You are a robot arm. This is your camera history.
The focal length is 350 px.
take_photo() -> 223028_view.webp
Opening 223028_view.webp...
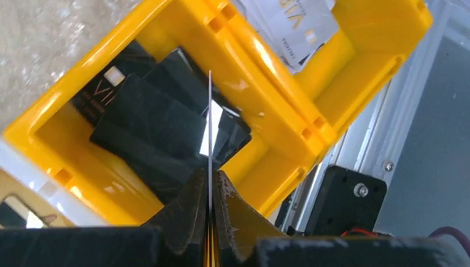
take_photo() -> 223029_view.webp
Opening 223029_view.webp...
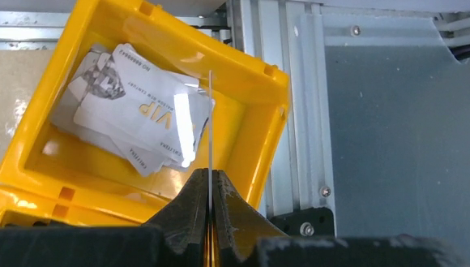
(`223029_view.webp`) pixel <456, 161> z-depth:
0.441 m.
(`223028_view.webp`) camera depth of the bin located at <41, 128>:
0.173 m.
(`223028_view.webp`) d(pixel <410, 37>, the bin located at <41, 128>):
0.256 m.
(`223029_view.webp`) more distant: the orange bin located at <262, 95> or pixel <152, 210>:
The orange bin located at <262, 95>.
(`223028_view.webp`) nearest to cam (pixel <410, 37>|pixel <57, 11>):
Pixel <57, 11>.
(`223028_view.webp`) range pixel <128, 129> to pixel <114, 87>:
0.031 m.
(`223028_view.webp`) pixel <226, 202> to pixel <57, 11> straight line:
0.196 m.
